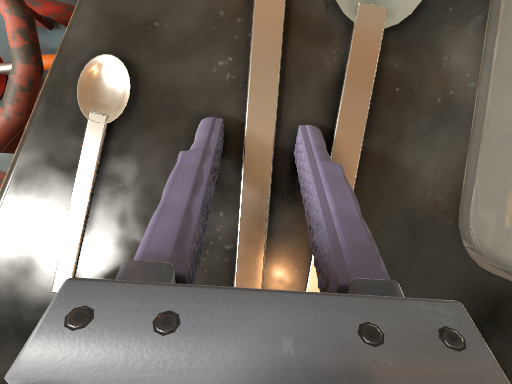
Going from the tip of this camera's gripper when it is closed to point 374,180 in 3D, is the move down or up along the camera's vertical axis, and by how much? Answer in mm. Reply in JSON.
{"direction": "down", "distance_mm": 23}

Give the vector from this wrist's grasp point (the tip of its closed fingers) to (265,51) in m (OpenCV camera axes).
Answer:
(0.003, -0.042, -0.004)

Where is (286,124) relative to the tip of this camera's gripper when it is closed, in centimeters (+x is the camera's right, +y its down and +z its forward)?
(1.4, -0.7, 0.5)

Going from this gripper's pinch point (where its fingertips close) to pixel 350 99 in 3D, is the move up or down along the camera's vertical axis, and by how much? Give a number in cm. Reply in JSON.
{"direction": "up", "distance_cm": 1.9}

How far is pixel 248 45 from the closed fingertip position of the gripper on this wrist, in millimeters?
48

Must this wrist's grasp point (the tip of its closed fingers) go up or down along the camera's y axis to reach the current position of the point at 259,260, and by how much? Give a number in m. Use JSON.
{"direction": "down", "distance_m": 0.066}

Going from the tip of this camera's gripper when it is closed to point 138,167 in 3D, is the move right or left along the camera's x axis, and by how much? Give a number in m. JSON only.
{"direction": "left", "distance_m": 0.064}

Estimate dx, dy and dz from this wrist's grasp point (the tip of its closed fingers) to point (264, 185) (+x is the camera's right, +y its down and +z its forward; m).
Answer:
(0.002, 0.026, 0.002)

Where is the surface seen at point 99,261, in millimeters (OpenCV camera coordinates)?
(-84, 37, 171)

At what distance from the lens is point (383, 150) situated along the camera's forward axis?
0.569ft

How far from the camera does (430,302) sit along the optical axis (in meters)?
0.065

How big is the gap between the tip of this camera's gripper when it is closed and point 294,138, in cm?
1.9

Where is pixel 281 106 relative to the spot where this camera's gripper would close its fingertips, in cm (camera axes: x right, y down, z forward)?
(1.2, -1.7, 0.4)

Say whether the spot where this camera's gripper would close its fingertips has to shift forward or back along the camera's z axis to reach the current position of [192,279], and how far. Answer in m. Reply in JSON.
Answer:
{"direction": "back", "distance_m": 0.077}

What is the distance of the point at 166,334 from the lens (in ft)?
0.179

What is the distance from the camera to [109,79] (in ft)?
0.538

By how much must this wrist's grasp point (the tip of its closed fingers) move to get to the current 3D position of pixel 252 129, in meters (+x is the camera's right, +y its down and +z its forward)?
(-0.004, -0.003, -0.001)

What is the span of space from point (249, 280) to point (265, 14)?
138mm
